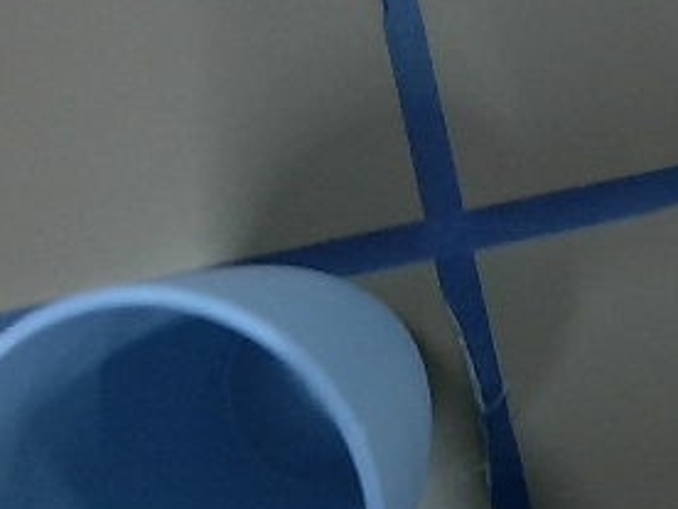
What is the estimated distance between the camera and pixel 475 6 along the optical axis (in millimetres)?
245

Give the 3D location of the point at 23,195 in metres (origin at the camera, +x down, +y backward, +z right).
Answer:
(-0.014, -0.277, -0.072)

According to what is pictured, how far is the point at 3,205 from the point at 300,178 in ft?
0.23

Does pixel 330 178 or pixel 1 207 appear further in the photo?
pixel 1 207

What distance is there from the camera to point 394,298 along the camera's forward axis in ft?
0.84

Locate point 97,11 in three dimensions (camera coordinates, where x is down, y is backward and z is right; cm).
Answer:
(-5.6, -26.8, -5.5)

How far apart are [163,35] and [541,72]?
0.09 metres

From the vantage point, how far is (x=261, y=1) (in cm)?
25.8

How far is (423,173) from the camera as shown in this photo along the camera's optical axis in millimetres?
252

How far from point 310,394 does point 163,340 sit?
3.6cm

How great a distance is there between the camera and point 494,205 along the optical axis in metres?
0.25

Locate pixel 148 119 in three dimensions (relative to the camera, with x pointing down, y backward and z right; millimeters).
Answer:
(-31, -268, -43)

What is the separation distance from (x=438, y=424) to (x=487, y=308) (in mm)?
29

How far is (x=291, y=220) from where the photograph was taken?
26.1 cm

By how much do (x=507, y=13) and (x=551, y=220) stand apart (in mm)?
46

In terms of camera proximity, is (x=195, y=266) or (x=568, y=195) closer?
(x=568, y=195)

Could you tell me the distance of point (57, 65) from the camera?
272mm

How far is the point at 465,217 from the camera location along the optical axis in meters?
0.25

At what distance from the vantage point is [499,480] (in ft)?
0.84

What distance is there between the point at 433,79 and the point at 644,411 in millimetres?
87
